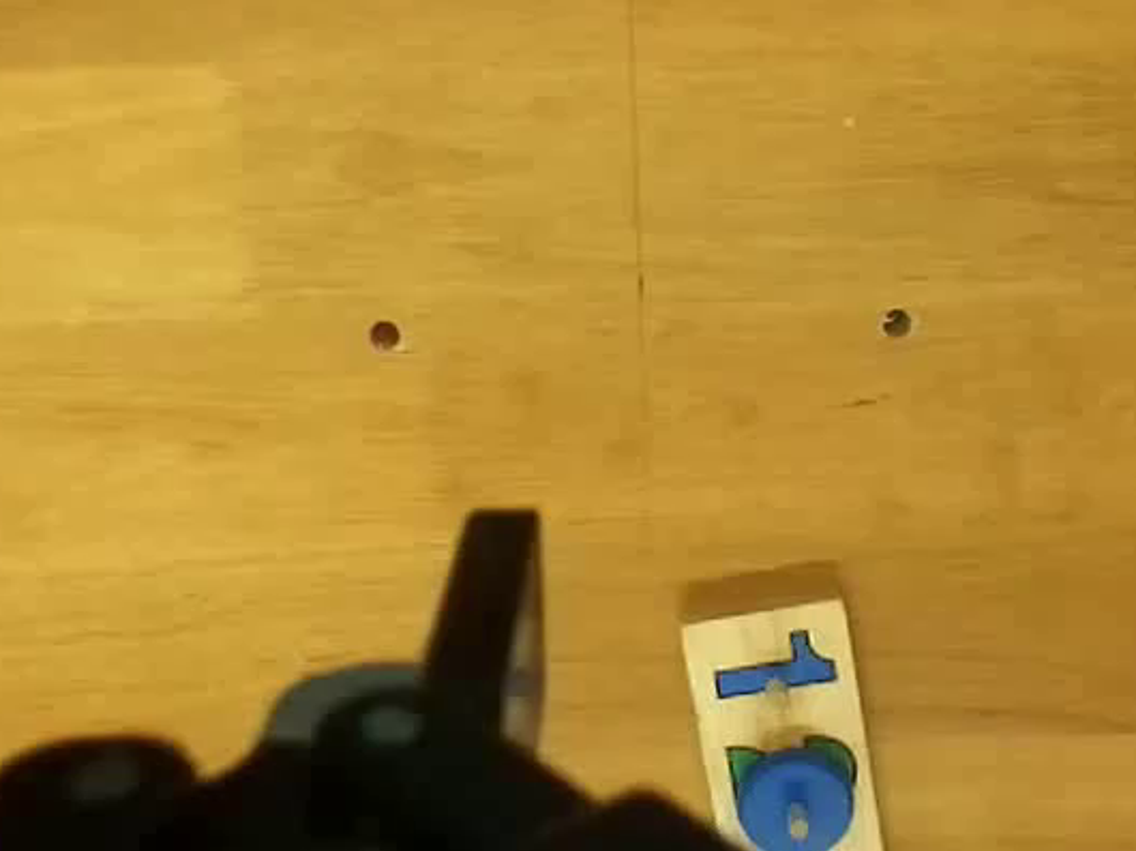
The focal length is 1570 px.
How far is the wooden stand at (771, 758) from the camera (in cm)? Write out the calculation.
Actual size ≈ 5.6 cm
Edges: (704, 769), (869, 743)
Size in pixels = √((869 − 704)² + (769 − 743)²) = 167 px
Distance = focal length × actual size / size in pixels = 1570 × 5.6 / 167 = 52.6 cm
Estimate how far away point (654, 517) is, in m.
0.51
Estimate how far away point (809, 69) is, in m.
0.47
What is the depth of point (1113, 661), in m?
0.52
